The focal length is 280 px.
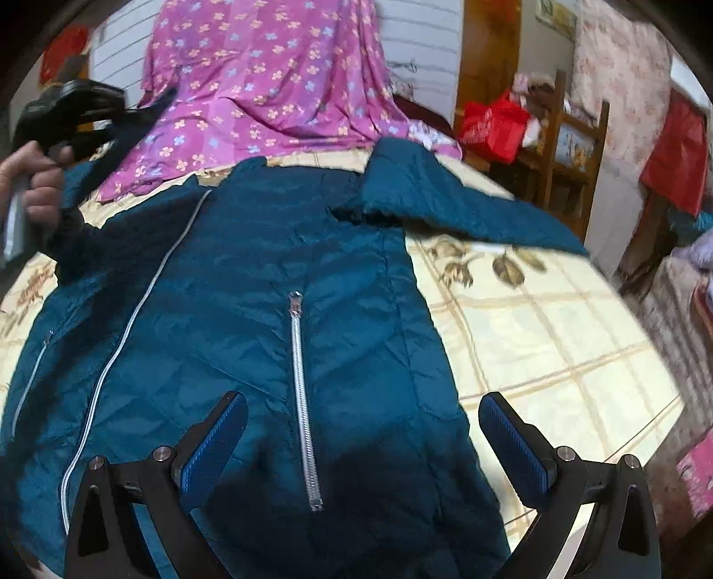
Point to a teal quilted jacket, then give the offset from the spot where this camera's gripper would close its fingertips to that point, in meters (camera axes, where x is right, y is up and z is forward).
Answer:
(276,285), offset (-0.074, 0.064, 0.108)

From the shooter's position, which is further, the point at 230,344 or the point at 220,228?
the point at 220,228

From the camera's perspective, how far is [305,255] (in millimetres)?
268

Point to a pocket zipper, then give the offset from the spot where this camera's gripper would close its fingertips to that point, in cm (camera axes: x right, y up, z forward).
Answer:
(301, 383), offset (-3.8, -0.7, 4.3)

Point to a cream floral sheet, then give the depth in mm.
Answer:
(548, 339), 231 mm

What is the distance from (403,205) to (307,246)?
0.114m

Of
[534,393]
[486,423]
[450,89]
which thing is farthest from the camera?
[450,89]

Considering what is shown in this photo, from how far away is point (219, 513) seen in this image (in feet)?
0.350

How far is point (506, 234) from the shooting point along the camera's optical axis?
33.4 cm

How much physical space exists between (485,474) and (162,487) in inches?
7.04

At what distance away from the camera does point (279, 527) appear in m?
0.108

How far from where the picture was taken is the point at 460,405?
0.552 feet

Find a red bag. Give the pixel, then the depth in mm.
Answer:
[493, 123], 823 mm

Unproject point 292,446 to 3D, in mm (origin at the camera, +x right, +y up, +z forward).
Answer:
(-38, -75, 143)

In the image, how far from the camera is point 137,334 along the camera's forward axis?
182 millimetres

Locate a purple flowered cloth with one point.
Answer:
(268, 85)

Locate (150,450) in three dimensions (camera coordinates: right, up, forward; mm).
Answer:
(-130, -84, 119)

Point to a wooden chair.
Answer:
[575, 147]

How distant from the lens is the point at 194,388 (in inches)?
6.03

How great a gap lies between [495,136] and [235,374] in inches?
47.11

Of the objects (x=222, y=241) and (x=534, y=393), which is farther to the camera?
(x=222, y=241)

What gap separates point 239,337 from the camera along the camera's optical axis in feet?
0.615

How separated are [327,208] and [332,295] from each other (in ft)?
0.524
